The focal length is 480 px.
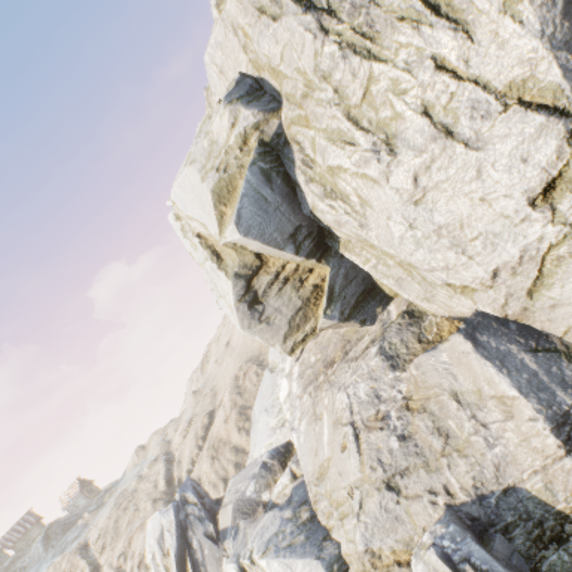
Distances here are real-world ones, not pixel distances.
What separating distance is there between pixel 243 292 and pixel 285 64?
776 centimetres

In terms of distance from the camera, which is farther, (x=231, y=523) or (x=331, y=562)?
(x=231, y=523)

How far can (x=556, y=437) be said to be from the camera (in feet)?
33.7

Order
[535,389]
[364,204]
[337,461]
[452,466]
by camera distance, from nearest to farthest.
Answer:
[535,389]
[452,466]
[364,204]
[337,461]

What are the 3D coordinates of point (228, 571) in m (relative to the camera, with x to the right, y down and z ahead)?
(-2.03, 10.17, 15.96)

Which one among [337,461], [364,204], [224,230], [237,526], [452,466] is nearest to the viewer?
[452,466]

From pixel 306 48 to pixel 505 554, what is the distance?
45.1ft

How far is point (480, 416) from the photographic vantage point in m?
11.9

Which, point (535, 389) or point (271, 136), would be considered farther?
point (271, 136)

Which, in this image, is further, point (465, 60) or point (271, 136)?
point (271, 136)

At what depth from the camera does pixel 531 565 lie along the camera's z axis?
10.1 metres

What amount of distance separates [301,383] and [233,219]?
23.1 ft

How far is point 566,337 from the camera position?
11.3 metres

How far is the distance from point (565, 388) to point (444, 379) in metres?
3.15

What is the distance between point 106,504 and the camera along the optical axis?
54.9 m

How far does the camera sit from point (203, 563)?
765 inches

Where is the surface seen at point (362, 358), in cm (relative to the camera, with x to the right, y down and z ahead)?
(265, 249, 1579)

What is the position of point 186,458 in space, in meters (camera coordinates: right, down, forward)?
(-8.46, 15.04, 40.65)

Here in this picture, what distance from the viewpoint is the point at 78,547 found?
44.4m

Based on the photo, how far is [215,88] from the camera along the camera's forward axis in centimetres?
1868

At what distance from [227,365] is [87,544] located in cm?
2166

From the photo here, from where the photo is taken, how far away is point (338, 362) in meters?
17.1

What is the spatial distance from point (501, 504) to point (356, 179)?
9429 millimetres
